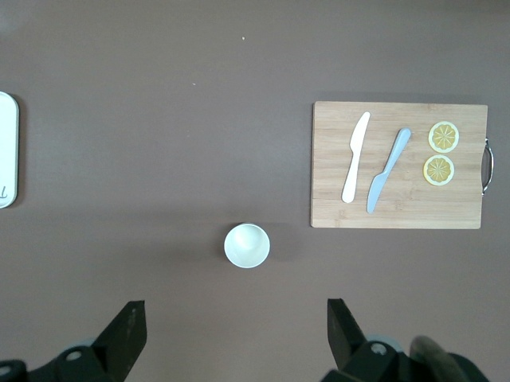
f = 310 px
The real-world width of the cutting board is close to 33.4 centimeters.
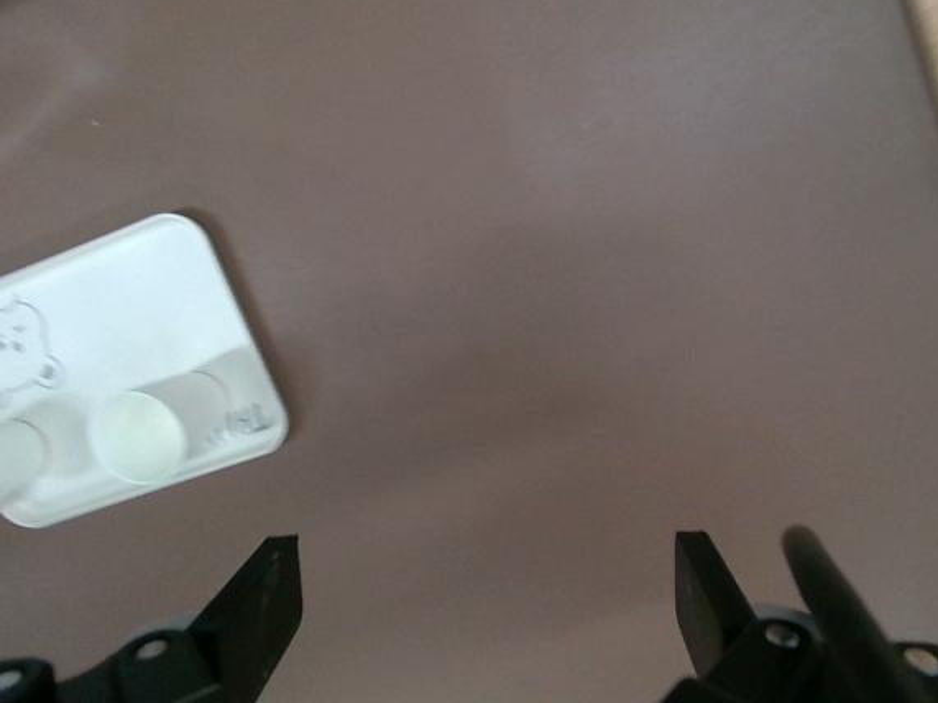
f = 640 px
The real-world width of the cup is close to 6.7 centimeters.
